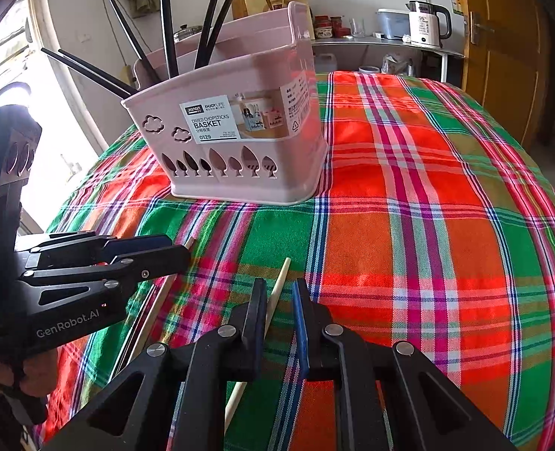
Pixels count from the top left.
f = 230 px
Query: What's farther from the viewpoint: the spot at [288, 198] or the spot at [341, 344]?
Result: the spot at [288, 198]
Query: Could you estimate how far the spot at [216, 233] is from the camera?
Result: 16.5 cm
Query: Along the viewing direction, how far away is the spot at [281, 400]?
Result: 8.9 cm
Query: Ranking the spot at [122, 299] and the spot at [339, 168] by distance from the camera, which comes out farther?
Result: the spot at [339, 168]
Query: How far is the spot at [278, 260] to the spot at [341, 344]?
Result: 7.8 cm
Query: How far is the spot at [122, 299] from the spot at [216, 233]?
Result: 9.1 cm
